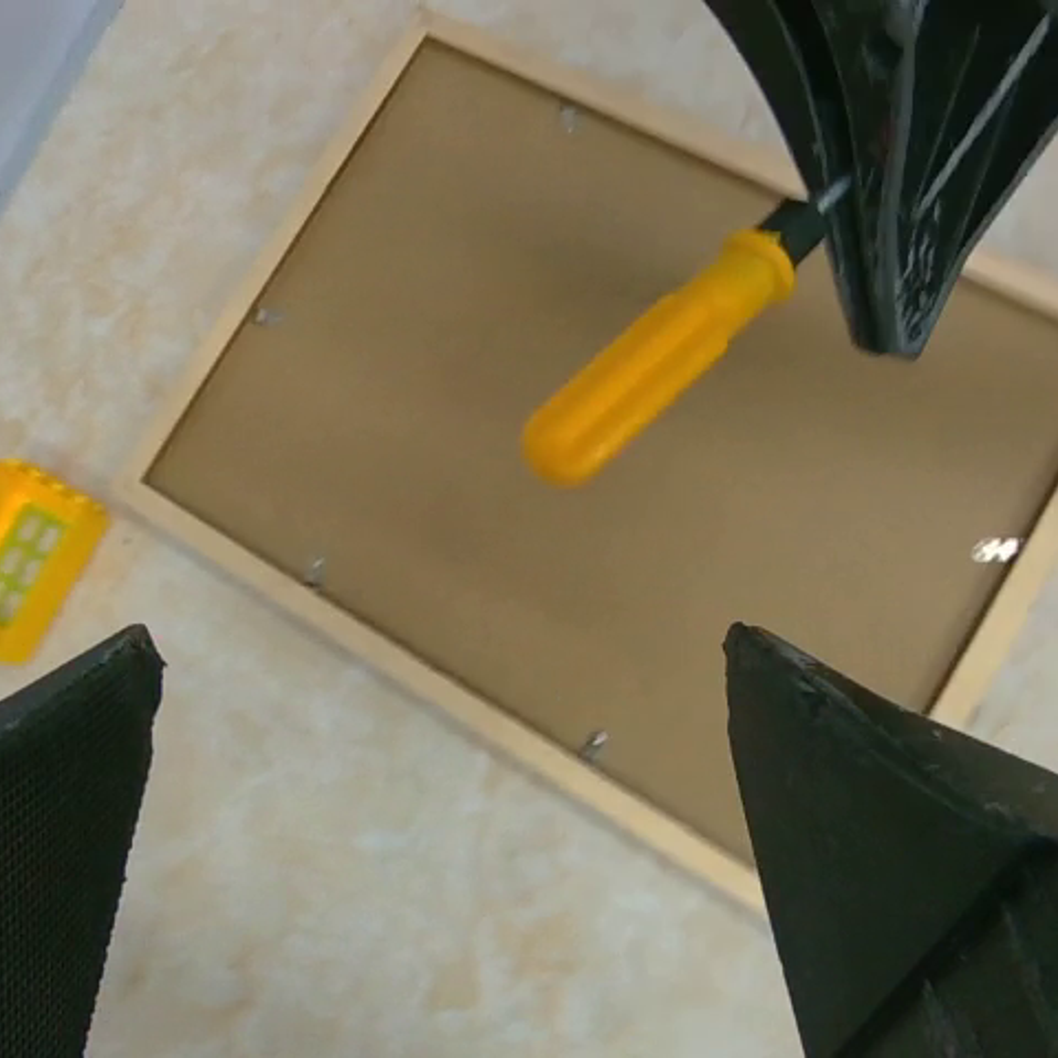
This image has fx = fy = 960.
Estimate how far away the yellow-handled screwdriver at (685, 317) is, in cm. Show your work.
Physical size ≈ 1.7 cm
Edge pixels: (666, 297), (720, 356)
Size in the image = √((720 − 666)² + (356 − 297)²) = 80 px
Depth = focal length × physical size / size in the image = 960 × 1.7 / 80 = 20.4 cm
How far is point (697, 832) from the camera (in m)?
0.459
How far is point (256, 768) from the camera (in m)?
0.509
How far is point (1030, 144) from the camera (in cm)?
22.5
